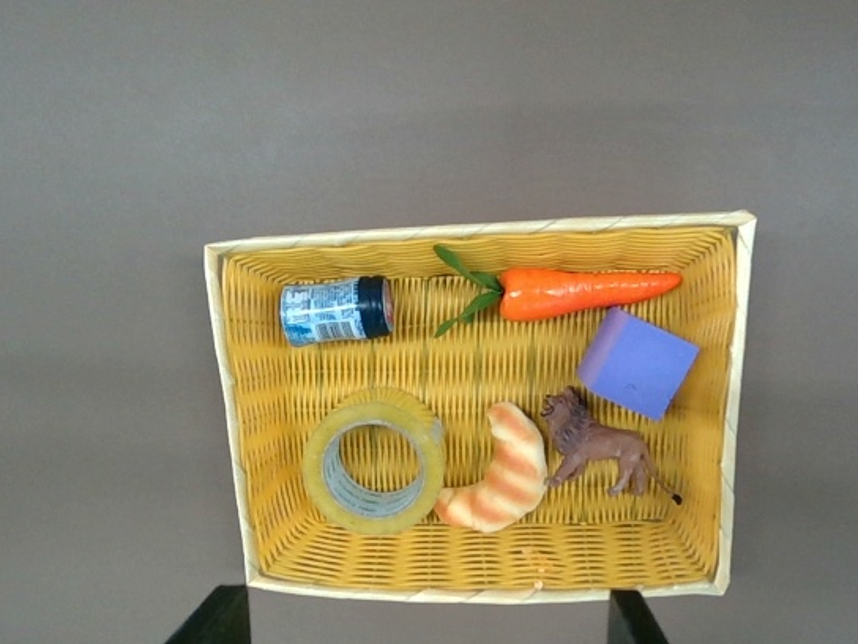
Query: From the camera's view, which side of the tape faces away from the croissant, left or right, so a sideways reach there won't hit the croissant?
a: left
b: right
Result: a
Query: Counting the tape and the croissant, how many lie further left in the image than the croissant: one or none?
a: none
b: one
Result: b
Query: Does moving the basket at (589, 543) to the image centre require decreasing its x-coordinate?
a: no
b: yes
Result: b
